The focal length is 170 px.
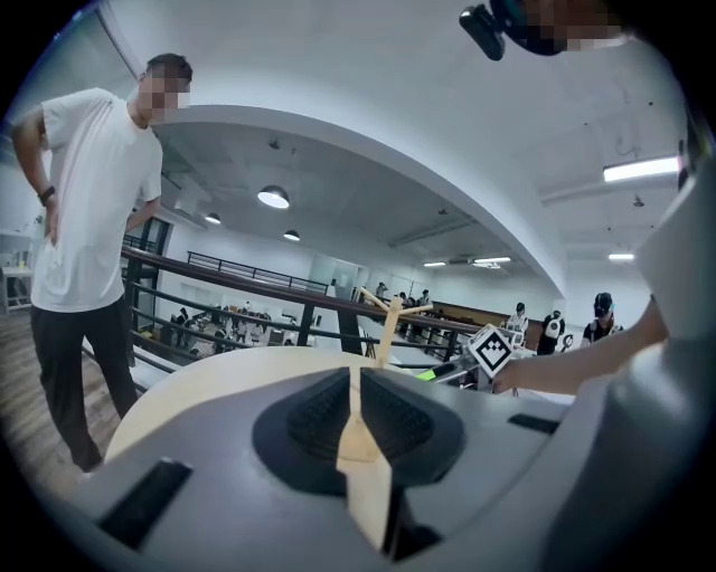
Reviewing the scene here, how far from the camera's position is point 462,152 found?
1.229 m

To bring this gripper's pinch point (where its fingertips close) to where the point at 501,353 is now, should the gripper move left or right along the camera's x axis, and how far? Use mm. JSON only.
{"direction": "right", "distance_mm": 283}

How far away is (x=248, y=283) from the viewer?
2.799 feet

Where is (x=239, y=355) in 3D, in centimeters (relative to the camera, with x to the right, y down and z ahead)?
(-41.4, 25.1, 51.0)

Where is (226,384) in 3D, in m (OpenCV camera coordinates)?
(-0.349, 0.269, 0.352)

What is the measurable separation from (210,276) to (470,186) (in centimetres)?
208.8

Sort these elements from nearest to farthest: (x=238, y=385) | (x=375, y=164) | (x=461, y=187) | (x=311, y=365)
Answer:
(x=238, y=385), (x=311, y=365), (x=461, y=187), (x=375, y=164)

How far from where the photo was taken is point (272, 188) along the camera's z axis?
6.711 ft

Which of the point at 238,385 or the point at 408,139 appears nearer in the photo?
the point at 238,385

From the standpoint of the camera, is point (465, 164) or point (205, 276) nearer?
point (205, 276)

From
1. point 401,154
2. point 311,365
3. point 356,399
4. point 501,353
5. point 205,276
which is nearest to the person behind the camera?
point 501,353

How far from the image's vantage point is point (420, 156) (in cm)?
104.8

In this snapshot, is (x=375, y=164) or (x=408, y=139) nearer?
(x=408, y=139)

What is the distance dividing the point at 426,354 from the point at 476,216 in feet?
8.566

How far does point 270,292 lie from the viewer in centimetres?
89.4

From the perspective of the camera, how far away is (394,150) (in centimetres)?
98.0

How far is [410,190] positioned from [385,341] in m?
3.643

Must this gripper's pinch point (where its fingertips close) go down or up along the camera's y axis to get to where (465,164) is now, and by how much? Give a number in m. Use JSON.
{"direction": "up", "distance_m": 1.200}

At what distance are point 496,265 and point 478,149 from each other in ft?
13.320

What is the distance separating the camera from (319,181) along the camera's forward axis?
3.348 meters

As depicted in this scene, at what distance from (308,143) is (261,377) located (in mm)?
3229

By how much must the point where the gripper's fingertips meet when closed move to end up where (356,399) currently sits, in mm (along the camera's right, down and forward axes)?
(-7, 296, 352)

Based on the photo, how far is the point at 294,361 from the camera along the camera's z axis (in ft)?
1.977

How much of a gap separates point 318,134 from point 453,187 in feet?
3.673

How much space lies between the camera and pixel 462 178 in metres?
1.195

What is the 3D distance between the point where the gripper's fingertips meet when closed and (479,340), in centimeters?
31.8

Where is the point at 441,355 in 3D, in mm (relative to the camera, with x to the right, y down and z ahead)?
(1581, 1305, 2809)
